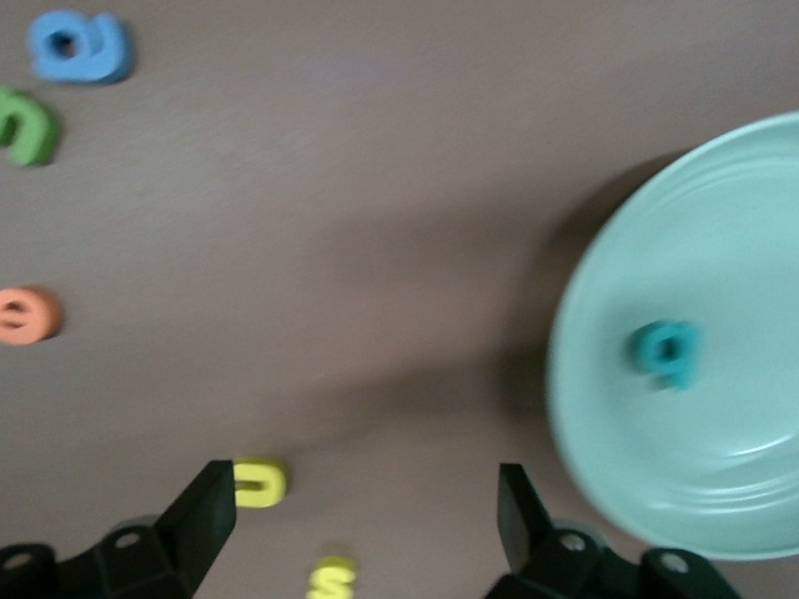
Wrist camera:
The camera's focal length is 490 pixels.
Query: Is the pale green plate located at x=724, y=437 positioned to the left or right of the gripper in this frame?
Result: Right.
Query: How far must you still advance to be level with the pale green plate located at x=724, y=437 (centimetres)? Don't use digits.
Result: Seven centimetres.
